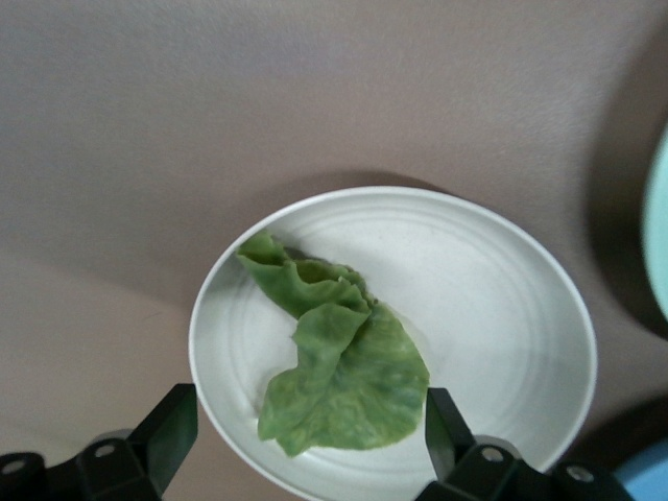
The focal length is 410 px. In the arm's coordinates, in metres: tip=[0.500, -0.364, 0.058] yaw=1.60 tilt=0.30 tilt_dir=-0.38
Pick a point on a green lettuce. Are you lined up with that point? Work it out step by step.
Green lettuce: pixel (353, 391)
Going straight down, the gripper lands at: (322, 365)
Gap right in the image ≈ 0.013 m
Gap up in the image ≈ -0.022 m
Image right, in the arm's axes = (cos(yaw), sin(yaw)) = (cos(1.60), sin(1.60)) = (-0.029, 1.000)
Image up, in the arm's axes = (-sin(yaw), cos(yaw)) = (-1.000, -0.029)
Move = gap right × image right + gap up × image up = 0.013 × (-0.029, 1.000) + (-0.022) × (-1.000, -0.029) = (0.022, 0.014) m
New position = tip + move = (0.500, -0.364) + (0.022, 0.014) = (0.522, -0.350) m
Distance to move = √(0.022² + 0.014²) = 0.026 m
Lined up (within 0.02 m)? 0.026 ≥ 0.02, so no
